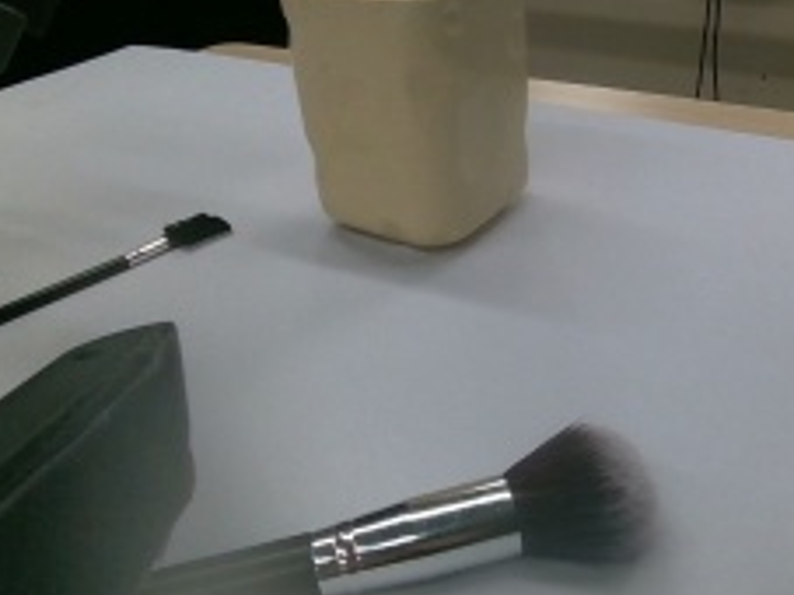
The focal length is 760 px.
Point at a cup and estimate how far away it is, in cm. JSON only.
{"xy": [410, 15], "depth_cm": 27.4}
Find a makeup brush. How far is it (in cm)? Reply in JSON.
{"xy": [564, 509], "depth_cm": 19.1}
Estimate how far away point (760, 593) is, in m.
0.185
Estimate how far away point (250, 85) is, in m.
0.558
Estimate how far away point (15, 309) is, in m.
0.314
